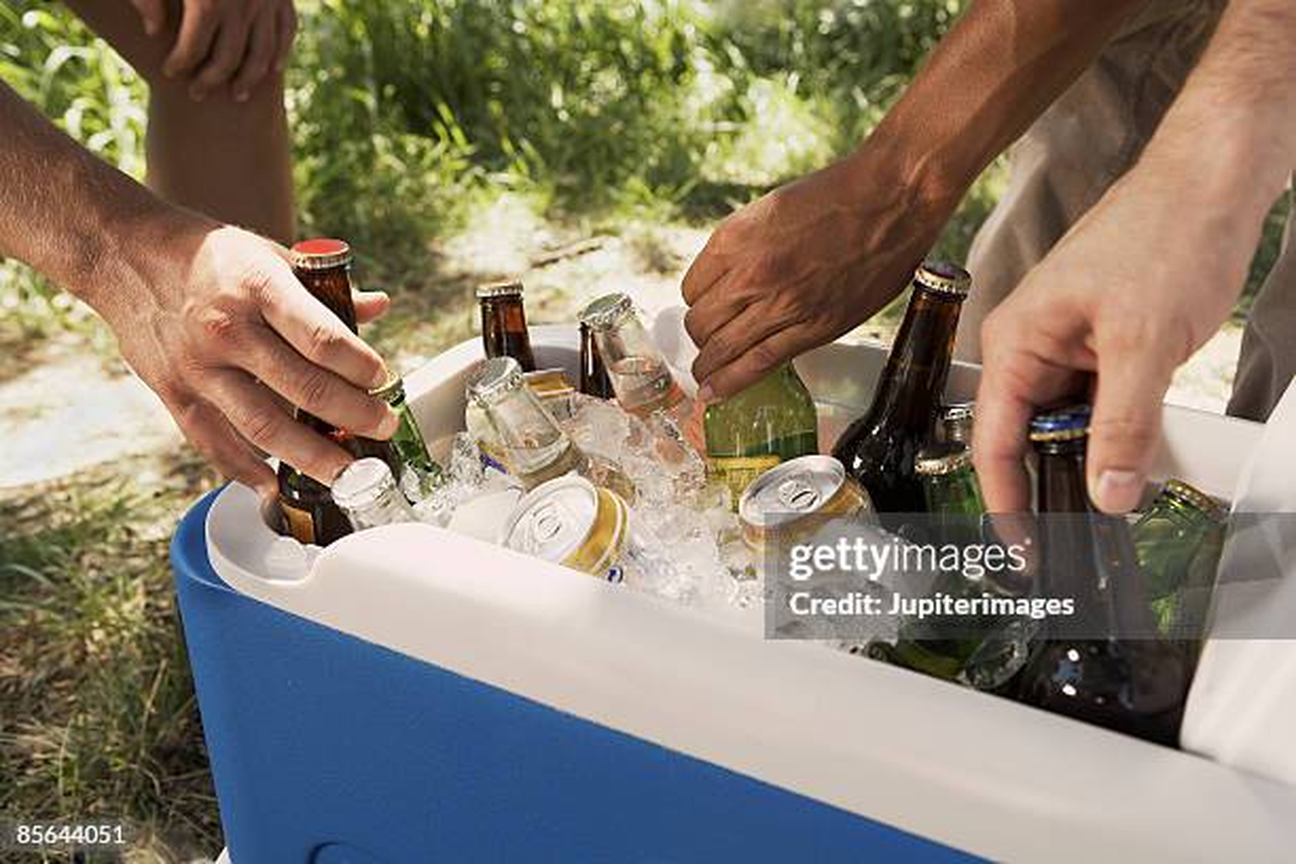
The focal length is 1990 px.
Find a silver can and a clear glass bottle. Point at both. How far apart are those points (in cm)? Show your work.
Silver can: pixel (572, 526), depth: about 105.5 cm
Clear glass bottle: pixel (638, 365), depth: about 123.3 cm
Difference across the image: about 9.7 cm
Depth difference = 123.3 - 105.5 = 17.8 cm
Distance = sqrt(difference across the image^2 + depth difference^2) = sqrt(9.7^2 + 17.8^2) = 20.3 cm
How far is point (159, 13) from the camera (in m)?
1.631
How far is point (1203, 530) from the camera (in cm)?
105.1
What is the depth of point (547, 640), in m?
0.985
